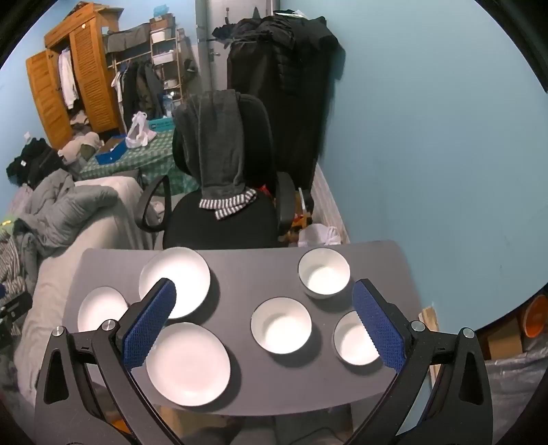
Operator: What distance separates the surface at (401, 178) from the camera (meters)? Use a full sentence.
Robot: From the lens, the surface at (401, 178) is about 0.479 meters away.
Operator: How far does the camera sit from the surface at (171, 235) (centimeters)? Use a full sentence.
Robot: The distance between the lens and the surface at (171, 235) is 79.0 centimeters.
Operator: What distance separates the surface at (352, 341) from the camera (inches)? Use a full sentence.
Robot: The surface at (352, 341) is at a depth of 13.9 inches.
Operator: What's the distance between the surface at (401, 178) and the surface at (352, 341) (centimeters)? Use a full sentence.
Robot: The surface at (401, 178) and the surface at (352, 341) sit about 42.7 centimeters from each other.
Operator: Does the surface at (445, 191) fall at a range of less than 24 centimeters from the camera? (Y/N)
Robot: N
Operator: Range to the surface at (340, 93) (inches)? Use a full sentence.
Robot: Along the camera's viewing axis, the surface at (340, 93) is 29.4 inches out.
